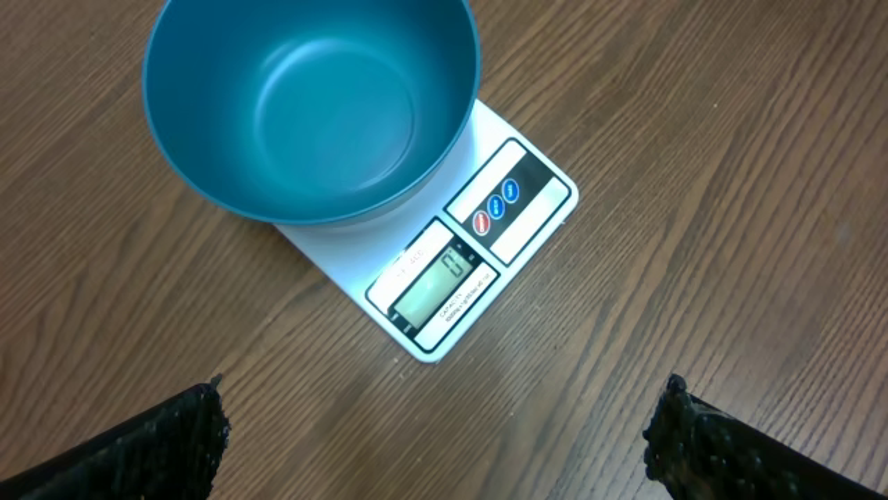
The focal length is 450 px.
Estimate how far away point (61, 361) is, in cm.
29.4
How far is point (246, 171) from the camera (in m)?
0.267
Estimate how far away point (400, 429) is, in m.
0.282
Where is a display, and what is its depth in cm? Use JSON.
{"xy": [448, 270], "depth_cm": 28.4}
